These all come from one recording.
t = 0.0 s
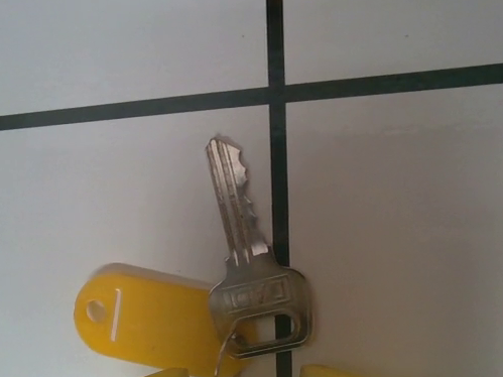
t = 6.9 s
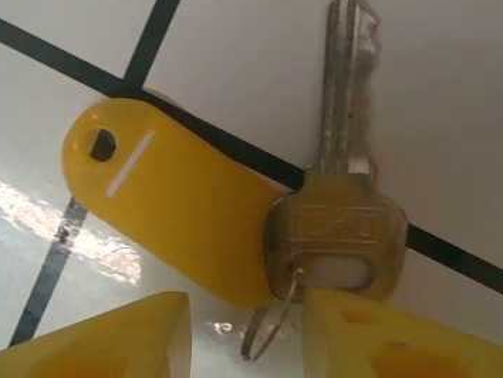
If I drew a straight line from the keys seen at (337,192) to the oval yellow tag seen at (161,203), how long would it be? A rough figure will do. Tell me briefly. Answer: approx 31 mm
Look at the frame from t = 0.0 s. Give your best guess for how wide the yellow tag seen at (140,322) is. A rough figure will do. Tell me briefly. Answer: 23 mm, roughly.
